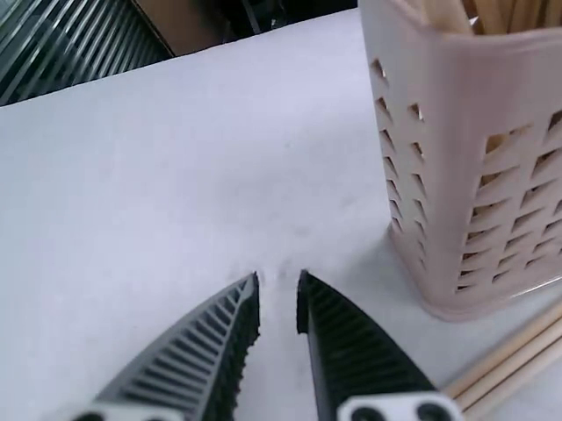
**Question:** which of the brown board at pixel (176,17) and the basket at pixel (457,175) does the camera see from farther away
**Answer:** brown board

